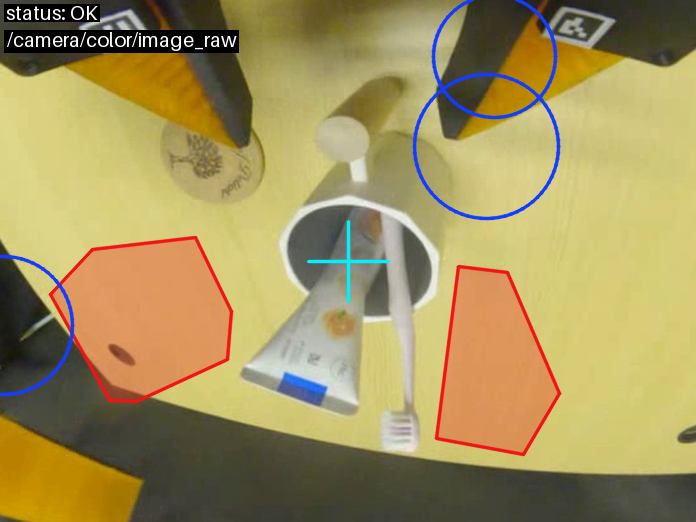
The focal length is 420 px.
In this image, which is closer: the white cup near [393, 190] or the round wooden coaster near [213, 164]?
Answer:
white cup
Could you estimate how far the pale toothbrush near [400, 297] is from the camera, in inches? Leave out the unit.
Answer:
8.2
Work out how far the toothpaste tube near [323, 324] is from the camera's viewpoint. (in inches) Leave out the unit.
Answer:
7.2
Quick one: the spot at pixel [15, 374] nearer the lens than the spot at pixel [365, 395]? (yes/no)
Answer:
no
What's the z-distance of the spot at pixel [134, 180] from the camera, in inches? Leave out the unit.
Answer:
14.3
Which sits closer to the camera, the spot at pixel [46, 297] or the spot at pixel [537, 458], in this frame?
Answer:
spot at pixel [537, 458]
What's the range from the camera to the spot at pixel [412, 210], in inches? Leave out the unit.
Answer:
7.6
